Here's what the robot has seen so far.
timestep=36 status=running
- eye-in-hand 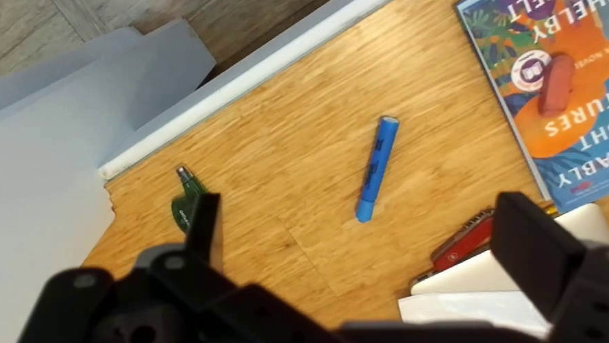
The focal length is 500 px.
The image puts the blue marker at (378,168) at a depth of 533 millimeters.
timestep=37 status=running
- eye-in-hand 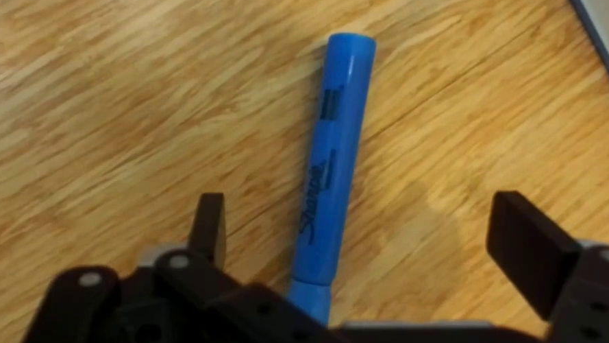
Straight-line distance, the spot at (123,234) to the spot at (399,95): 120 millimeters.
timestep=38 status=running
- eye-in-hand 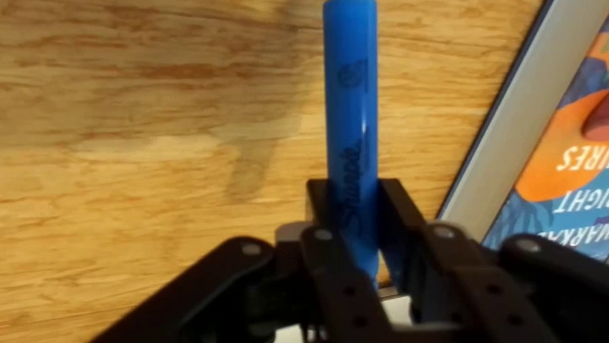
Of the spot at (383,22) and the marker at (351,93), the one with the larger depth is the spot at (383,22).
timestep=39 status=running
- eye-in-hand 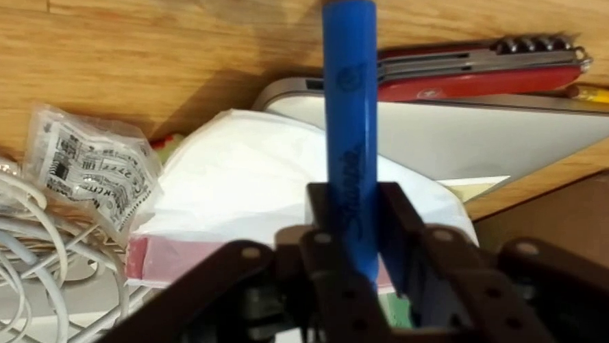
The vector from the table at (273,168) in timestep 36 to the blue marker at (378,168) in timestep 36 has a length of 112 millimeters.
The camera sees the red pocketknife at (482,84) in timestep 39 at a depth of 207 millimeters.
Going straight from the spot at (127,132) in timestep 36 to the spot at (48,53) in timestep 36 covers 780 millimeters.
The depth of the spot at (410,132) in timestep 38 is 249 millimeters.
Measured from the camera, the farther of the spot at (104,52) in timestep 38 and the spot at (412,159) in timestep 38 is the spot at (412,159) in timestep 38.
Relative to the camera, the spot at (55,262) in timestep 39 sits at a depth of 304 millimeters.
